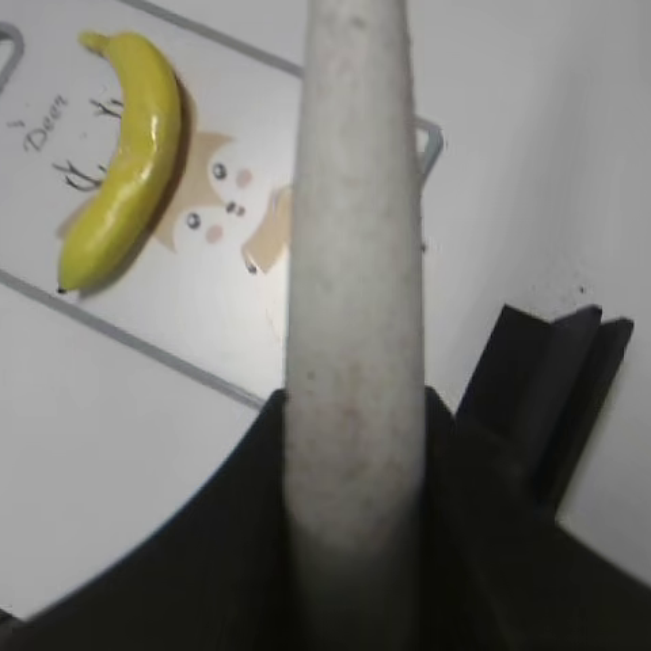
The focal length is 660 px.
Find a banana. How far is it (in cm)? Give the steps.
Pixel: (122, 164)
Endpoints: (116, 278), (138, 35)
Span in the image = sqrt((138 - 116)**2 + (278 - 35)**2) = 244 px
Physical span ~ 16.2 cm
Depth = focal length * physical span / span in the image = 660 * 16.2 / 244 = 43.8 cm
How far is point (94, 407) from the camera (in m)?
0.446
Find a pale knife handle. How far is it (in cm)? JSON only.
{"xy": [349, 205], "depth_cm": 8.0}
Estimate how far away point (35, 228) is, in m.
0.462
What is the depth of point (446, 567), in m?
0.074
